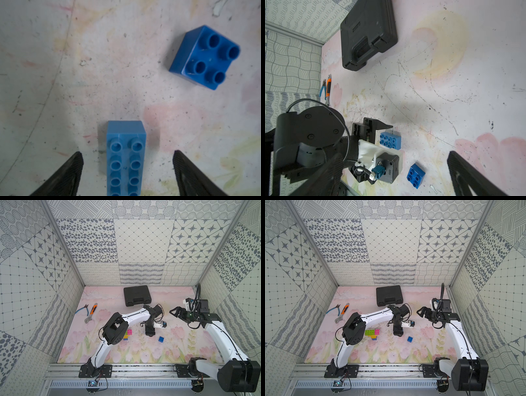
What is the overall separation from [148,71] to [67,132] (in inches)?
3.53

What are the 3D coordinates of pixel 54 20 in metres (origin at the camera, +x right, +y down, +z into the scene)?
(-0.055, -0.052, 0.076)

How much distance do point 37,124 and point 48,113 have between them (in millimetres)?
15

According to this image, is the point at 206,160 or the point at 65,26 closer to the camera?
the point at 65,26

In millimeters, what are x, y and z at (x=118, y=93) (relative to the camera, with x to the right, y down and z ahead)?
(-10, -4, 96)

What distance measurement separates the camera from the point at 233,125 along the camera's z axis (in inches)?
4.65

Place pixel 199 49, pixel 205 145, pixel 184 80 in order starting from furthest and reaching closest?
pixel 205 145, pixel 184 80, pixel 199 49

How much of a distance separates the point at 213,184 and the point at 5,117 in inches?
6.28

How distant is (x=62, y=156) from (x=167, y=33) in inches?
5.59

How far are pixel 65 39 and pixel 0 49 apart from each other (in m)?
0.048

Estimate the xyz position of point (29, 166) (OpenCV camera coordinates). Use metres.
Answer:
(-0.100, 0.064, 0.108)

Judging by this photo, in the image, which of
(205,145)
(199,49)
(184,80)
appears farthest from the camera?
(205,145)

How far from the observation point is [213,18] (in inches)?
3.42

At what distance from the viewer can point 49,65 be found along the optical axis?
8.4 centimetres

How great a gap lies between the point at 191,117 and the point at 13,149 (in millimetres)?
172

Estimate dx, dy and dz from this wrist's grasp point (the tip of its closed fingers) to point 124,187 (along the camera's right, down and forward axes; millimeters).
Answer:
(-4, 27, 4)

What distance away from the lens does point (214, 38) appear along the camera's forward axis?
0.233 feet

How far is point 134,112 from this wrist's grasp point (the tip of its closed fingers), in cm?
3.6

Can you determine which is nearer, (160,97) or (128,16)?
(128,16)

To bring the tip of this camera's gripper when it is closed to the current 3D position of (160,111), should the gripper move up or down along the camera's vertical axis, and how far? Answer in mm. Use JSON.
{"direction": "up", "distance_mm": 37}

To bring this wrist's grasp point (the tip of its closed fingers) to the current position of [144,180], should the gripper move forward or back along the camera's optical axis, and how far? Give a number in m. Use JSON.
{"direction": "forward", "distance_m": 0.031}

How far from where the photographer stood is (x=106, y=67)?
8.9cm

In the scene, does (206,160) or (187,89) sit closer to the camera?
(187,89)

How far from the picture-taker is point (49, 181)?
64 millimetres

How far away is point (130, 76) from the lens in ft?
0.305

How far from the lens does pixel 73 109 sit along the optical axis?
0.096 metres

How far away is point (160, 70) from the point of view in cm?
9.4
